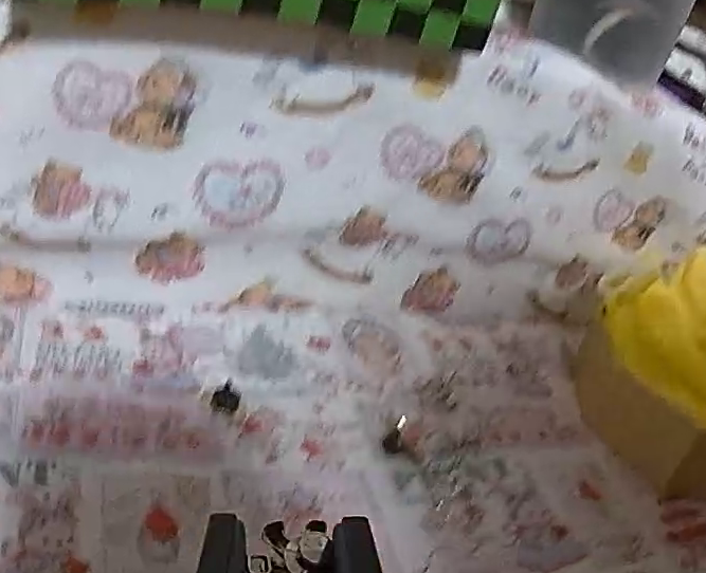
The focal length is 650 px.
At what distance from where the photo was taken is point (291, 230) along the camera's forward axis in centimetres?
28.2

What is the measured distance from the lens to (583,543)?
0.23m

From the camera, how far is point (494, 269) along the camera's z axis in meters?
0.33

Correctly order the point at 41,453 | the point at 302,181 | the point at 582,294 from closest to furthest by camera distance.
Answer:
the point at 41,453 → the point at 302,181 → the point at 582,294

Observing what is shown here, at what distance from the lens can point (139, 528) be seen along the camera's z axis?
18.5 cm

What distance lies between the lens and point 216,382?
0.26 m

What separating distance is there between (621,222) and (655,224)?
0.03 meters

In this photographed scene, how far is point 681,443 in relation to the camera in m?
0.26

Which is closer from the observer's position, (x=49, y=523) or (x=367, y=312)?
(x=49, y=523)

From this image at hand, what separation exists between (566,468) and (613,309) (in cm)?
9.4

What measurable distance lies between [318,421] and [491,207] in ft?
0.43

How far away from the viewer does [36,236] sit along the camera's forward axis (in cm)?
24.1

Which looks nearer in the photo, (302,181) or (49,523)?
(49,523)

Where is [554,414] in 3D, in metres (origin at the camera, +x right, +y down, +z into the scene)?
(0.098, 0.060, 0.299)

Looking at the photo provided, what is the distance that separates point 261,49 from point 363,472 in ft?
0.54

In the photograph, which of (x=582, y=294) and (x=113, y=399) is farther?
(x=582, y=294)

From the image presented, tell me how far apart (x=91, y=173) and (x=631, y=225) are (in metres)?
0.28

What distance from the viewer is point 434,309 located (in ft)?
1.11

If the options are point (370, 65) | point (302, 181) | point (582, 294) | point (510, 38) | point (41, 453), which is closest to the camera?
point (41, 453)

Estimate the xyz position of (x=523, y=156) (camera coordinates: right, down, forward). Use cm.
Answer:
(8.1, -6.2, 29.7)

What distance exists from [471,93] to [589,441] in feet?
0.55

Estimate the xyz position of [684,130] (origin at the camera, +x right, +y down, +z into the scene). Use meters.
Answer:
(0.177, -0.087, 0.308)

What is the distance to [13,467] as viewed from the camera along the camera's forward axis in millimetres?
186
